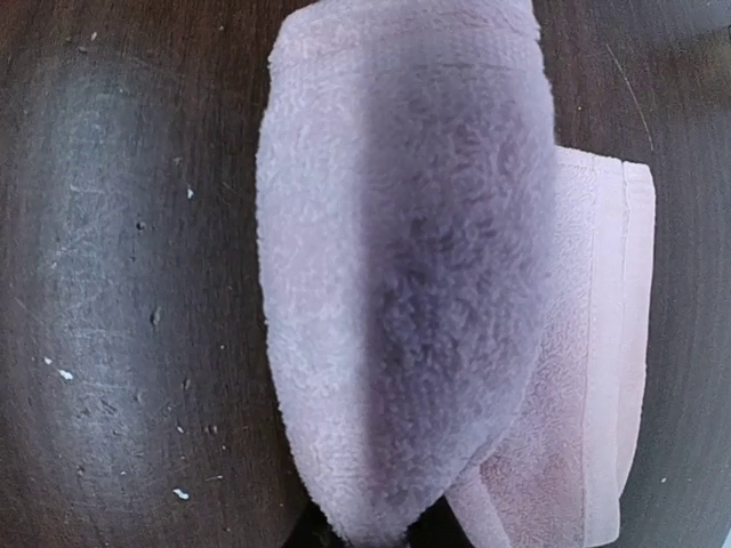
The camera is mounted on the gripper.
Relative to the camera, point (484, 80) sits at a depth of 0.055 m.
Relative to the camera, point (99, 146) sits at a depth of 0.086 m.
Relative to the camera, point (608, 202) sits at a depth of 0.138 m.
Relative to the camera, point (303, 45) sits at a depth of 0.062 m.
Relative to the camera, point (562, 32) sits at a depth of 0.129 m.
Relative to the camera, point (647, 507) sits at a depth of 0.172 m.
